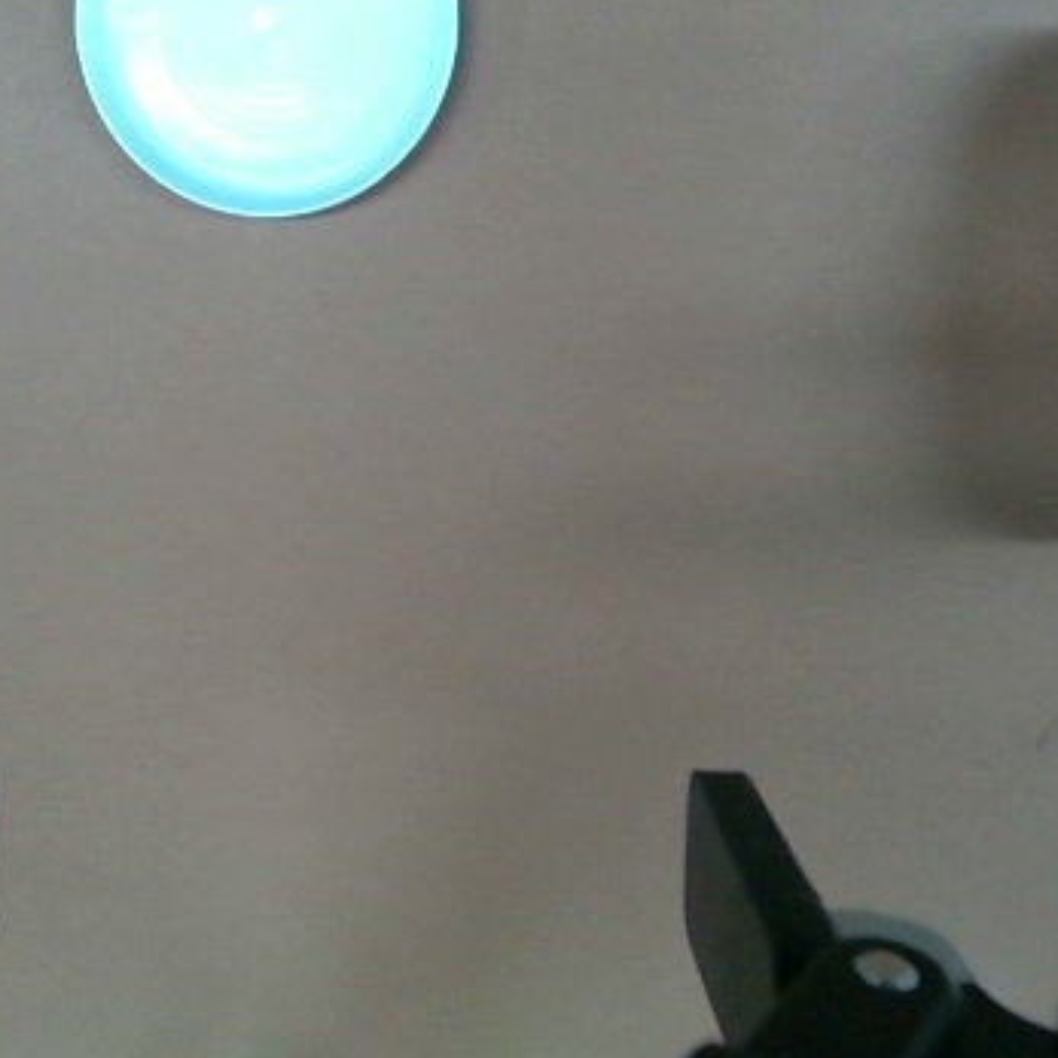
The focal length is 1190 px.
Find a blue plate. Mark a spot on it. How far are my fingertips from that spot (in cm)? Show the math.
Where the fingertips would meet: pixel (338, 837), depth: about 16.4 cm
Blue plate: pixel (272, 13), depth: about 57.5 cm
Ahead = object depth - fingertip depth = 57.5 - 16.4 = 41.1 cm
Right of the fingertips: about -5.8 cm
Down from the fingertips: about -24.6 cm
Total distance = sqrt(ahead^2 + right^2 + down^2) = sqrt(41.1^2 + (-5.8)^2 + (-24.6)^2) = 48.2 cm
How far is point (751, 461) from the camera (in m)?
0.608
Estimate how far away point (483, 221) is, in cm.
59.4
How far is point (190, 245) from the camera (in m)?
0.601
